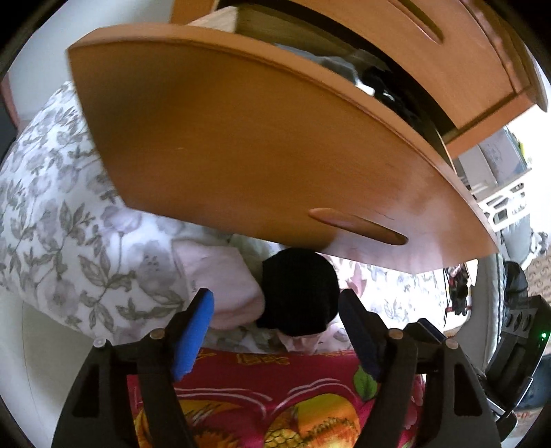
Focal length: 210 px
### Report the depth value at the black folded underwear seen at column 300, row 293.
About 19 centimeters

### Report the depth value at point column 109, row 172.
About 10 centimeters

### Report the depth value at point column 105, row 296.
About 21 centimeters

### Report the depth value at point column 248, row 406.
About 10 centimeters

### Report the depth value at point column 344, row 177.
About 9 centimeters

### Report the depth value at point column 172, row 339.
About 7 centimeters

### I need to know which of point column 215, row 383 and point column 256, row 153 is farther from the camera.
Point column 215, row 383

